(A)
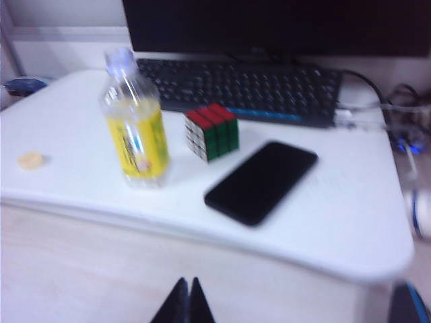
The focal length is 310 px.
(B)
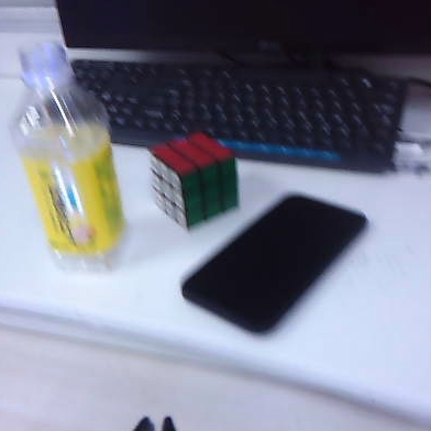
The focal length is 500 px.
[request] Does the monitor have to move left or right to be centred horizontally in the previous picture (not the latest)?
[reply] left
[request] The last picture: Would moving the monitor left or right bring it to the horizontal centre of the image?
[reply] left
